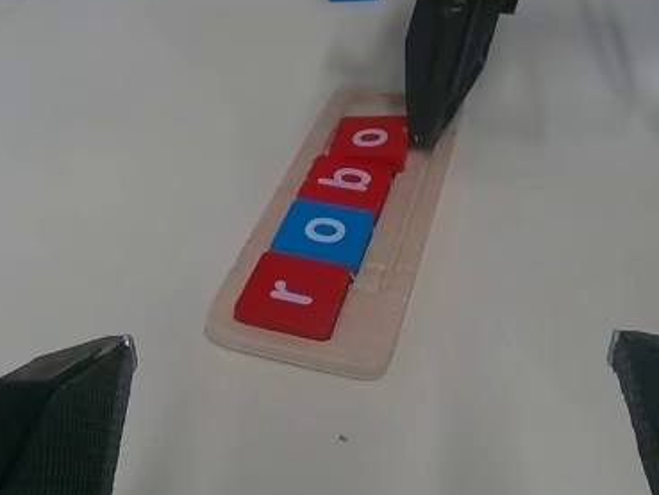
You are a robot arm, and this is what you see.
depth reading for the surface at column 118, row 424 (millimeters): 97
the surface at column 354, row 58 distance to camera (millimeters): 381
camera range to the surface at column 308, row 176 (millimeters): 295
